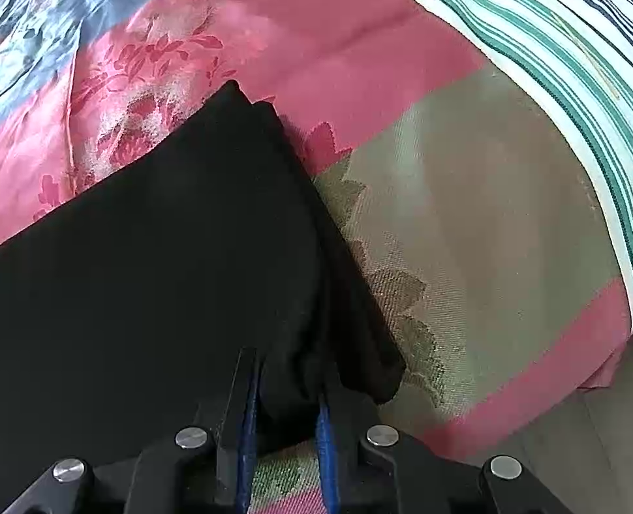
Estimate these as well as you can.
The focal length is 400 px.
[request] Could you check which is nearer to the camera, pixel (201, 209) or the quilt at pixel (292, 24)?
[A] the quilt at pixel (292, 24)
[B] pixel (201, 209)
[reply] [B]
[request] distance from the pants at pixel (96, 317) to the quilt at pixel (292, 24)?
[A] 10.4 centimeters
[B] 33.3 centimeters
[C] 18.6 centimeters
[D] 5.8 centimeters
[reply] [C]
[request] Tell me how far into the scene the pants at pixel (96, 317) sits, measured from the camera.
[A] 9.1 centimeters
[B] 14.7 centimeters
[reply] [B]
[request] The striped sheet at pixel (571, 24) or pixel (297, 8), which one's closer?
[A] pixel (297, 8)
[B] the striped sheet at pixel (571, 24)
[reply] [B]
